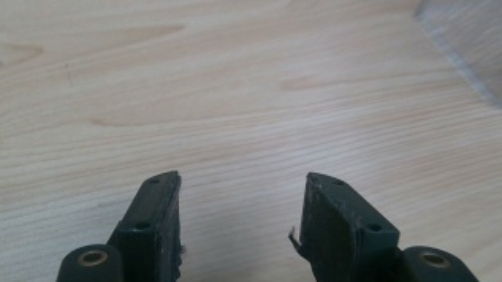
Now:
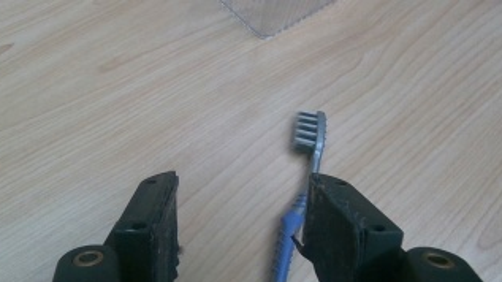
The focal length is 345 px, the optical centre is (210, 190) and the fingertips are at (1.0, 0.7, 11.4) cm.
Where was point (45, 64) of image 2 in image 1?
[216, 59]
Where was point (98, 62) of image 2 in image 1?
[283, 76]
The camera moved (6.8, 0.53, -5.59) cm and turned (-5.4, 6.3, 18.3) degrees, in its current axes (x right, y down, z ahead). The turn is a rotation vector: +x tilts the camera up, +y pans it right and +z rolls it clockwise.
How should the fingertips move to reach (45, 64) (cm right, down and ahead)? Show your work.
Match in image 1: (216, 59)
Lens distortion: small
With the camera's turn undone = (216, 59) rotated by (5.4, -6.3, -18.3) degrees = (129, 30)
Parallax in x = 129 - 45 = 84 px
Pixels from centre = 129 - 210 = -81 px
Depth = (focal length * move right - pixels from centre * move ahead) / parallax = (345 * 6.8 - (-81) * (-5.59)) / 84 = (2346 - 452.79) / 84 = 1893.21 / 84 = 22.5 cm
Right of the camera ~ -10.9 cm
Down from the camera ~ -8.4 cm
Offset = (right, down, depth) - fingertips = (-10.9, -8.4, 22.5) - (1.0, 0.7, 11.4) = (-11.9, -9.1, 11.1) cm
Between the fingers? no
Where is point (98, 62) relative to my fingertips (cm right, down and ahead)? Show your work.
Match in image 1: (283, 76)
Lens distortion: small
With the camera's turn undone = (283, 76) rotated by (5.4, -6.3, -18.3) degrees = (201, 29)
Parallax in x = 201 - 98 = 103 px
Pixels from centre = 201 - 210 = -9 px
Depth = (focal length * move right - pixels from centre * move ahead) / parallax = (345 * 6.8 - (-9) * (-5.59)) / 103 = (2346 - 50.31) / 103 = 2295.69 / 103 = 22.3 cm
Right of the camera = (x - centre x) * depth / focal length = (98 - 210) * 22.3 / 345 = -7.2 cm
Down from the camera = (y - centre y) * depth / focal length = (62 - 190) * 22.3 / 345 = -8.3 cm
Offset = (right, down, depth) - fingertips = (-7.2, -8.3, 22.3) - (1.0, 0.7, 11.4) = (-8.2, -9.0, 10.9) cm
Between the fingers? no
